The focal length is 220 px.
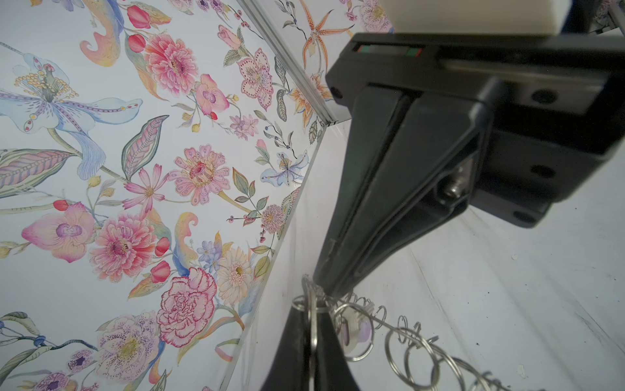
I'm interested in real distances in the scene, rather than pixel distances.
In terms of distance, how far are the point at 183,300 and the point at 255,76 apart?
63.4 cm

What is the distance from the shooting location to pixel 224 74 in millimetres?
639

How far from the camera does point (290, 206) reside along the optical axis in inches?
30.99

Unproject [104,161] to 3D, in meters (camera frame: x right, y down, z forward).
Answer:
(-0.410, -0.054, 0.440)

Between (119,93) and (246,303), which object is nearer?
(119,93)

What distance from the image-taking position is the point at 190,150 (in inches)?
22.06

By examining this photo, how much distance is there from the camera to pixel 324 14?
649 millimetres

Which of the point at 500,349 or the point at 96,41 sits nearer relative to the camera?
the point at 500,349

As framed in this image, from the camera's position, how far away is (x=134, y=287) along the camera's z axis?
0.46m

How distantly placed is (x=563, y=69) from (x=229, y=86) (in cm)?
71.1

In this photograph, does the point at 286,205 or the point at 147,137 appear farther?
the point at 286,205

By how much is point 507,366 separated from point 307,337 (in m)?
0.37

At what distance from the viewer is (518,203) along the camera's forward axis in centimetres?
9.2

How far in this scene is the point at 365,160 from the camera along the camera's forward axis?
0.283 ft

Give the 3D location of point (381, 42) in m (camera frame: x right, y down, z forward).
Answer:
(0.033, -0.062, 0.099)

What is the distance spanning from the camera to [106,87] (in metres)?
0.45

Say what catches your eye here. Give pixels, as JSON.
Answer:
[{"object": "pale tag", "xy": [355, 329]}]

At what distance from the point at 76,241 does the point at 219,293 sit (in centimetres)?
31.2
